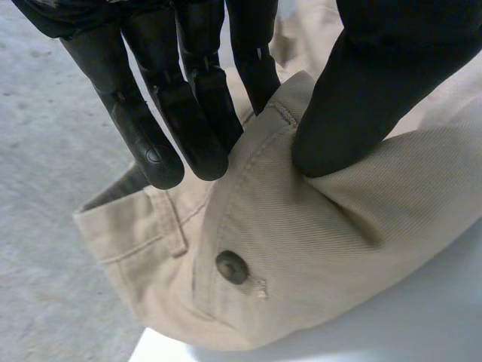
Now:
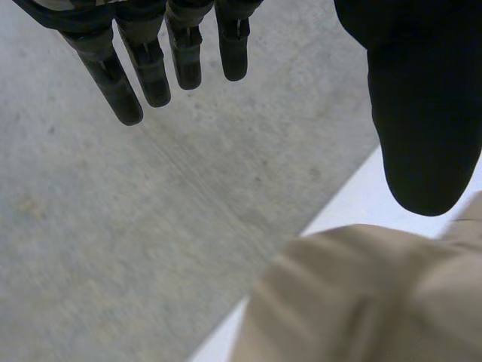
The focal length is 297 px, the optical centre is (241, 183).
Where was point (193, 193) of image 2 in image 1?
[39, 215]
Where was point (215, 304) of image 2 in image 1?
[106, 351]
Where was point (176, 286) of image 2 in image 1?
[39, 349]
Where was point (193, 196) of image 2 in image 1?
[42, 218]
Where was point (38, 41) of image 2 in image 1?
out of view
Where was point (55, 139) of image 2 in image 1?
out of view
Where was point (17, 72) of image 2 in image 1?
out of view
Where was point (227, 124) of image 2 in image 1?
[71, 122]
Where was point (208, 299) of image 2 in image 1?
[95, 347]
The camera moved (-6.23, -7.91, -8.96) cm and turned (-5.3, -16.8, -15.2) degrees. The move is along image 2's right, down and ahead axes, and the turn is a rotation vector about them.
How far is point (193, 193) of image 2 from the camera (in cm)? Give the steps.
Match in image 1: (39, 215)
Lens distortion: small
Corrected for the turn = (39, 215) rotated by (5.3, 16.8, 15.2) degrees = (149, 149)
Parallax in x = 149 - 193 = -44 px
Pixels from centre = 149 - 241 = -92 px
Depth = (focal length · move right - pixels from centre · move ahead) / parallax = (297 · (-6.23) - (-92) · (-8.96)) / (-44) = (-1850.31 - 824.32) / (-44) = -2674.63 / (-44) = 60.8 cm
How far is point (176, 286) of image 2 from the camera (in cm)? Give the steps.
Match in image 1: (39, 349)
Lens distortion: small
Corrected for the turn = (39, 349) rotated by (5.3, 16.8, 15.2) degrees = (126, 257)
Parallax in x = 126 - 176 = -50 px
Pixels from centre = 126 - 241 = -115 px
Depth = (focal length · move right - pixels from centre · move ahead) / parallax = (297 · (-6.23) - (-115) · (-8.96)) / (-50) = (-1850.31 - 1030.4) / (-50) = -2880.71 / (-50) = 57.6 cm
